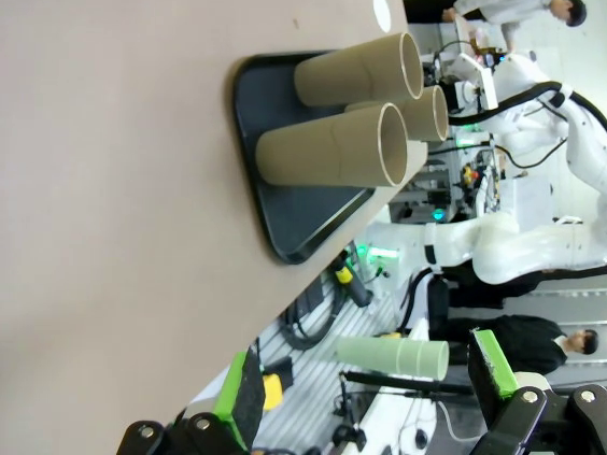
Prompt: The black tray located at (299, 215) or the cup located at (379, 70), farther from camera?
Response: the black tray

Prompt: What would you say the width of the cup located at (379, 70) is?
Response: roughly 7.0 cm

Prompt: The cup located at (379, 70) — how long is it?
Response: roughly 16.9 cm

